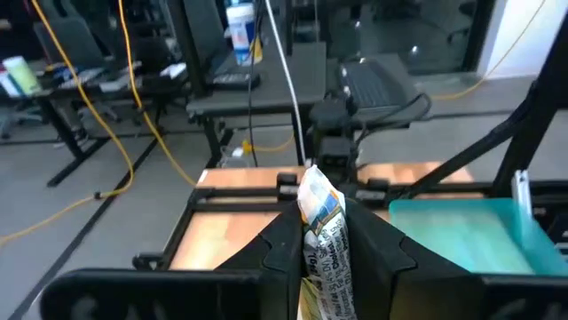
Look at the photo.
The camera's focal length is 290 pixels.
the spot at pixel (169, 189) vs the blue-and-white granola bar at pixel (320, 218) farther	the spot at pixel (169, 189)
